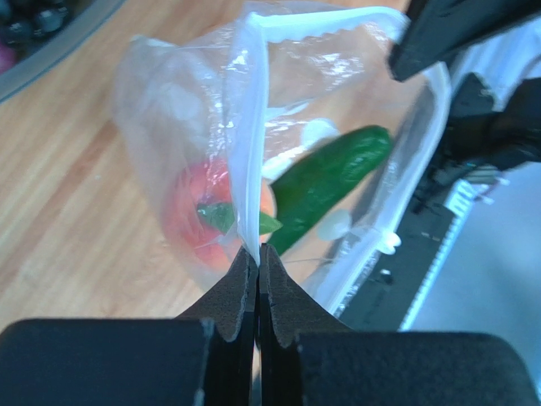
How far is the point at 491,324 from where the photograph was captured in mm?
566

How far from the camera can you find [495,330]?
57.0 cm

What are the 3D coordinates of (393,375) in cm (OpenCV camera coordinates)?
(1.0, 1.4, 3.0)

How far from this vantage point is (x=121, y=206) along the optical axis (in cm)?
33.4

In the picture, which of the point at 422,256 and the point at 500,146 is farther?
the point at 422,256

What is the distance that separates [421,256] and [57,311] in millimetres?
430

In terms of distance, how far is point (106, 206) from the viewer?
0.328 metres

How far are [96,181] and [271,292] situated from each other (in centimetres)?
28.3

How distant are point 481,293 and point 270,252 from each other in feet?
1.779

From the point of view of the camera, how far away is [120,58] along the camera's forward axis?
327 millimetres

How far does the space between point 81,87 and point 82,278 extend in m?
0.169

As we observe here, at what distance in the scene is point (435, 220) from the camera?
1.639 feet

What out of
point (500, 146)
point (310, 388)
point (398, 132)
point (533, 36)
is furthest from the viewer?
point (533, 36)

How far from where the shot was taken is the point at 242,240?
0.129m

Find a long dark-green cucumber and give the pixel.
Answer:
(326,177)

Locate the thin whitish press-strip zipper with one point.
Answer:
(257, 127)

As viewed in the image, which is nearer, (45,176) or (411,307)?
(45,176)

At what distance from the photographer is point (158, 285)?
0.352 meters

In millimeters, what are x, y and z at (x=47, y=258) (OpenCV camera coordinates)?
(-194, 48, 310)
